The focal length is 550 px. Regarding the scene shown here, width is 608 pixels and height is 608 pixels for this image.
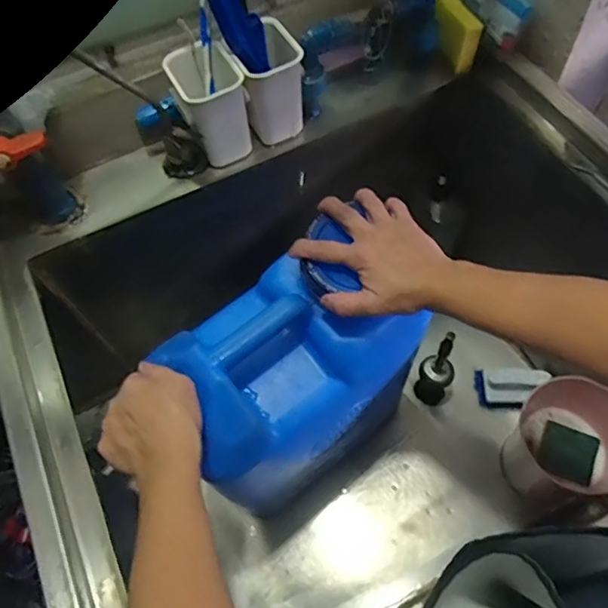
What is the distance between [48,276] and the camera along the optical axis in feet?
2.190

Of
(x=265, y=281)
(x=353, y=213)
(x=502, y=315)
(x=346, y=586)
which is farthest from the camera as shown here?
(x=346, y=586)

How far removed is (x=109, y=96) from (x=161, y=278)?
0.322 m

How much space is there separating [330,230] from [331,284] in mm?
68

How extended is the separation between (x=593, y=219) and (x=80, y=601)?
65.9cm

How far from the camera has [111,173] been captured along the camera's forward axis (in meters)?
0.679

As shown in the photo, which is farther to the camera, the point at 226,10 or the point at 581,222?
the point at 581,222

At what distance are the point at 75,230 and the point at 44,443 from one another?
10.18 inches

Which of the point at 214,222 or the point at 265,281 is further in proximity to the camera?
the point at 214,222

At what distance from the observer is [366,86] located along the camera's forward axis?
0.723 metres

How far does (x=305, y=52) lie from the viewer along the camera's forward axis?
2.046 ft

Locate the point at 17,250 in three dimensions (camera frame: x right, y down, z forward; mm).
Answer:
(-327, -61, 625)

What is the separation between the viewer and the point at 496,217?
0.773m

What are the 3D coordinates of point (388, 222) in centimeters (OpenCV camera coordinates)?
(8.3, -8.1, 53.9)

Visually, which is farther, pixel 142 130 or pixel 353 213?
pixel 142 130

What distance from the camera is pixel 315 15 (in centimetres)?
72.4

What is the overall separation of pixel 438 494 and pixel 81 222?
63.8cm

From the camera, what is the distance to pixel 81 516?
19.19 inches

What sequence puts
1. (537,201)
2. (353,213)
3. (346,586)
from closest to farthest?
(353,213), (537,201), (346,586)

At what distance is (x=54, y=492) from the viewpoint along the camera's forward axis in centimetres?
47.7

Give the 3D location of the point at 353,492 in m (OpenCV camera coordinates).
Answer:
(0.076, 0.291, 0.846)

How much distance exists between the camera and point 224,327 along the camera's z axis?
59.0 cm

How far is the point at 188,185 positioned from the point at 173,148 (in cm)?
4.7
